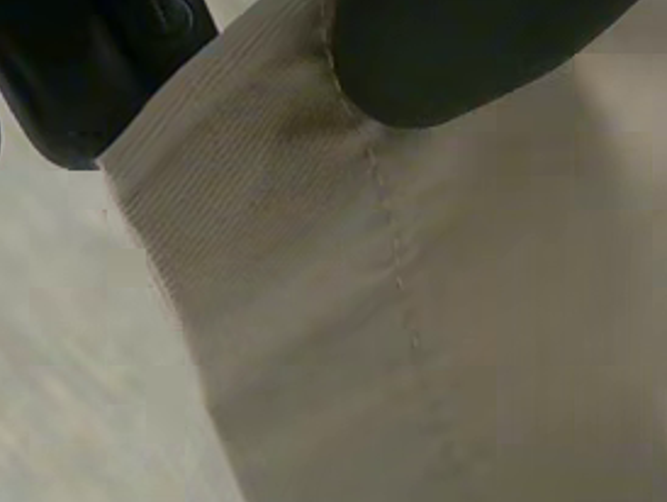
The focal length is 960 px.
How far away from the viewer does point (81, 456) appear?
28.31 inches

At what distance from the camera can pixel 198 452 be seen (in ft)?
2.454

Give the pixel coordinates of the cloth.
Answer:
[475,393]

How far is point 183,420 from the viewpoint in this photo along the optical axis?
2.435 ft

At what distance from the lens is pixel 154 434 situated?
0.737 metres

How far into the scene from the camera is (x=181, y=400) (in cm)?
74.0

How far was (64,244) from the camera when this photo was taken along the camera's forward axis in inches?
27.58

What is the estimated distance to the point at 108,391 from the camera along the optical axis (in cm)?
72.2
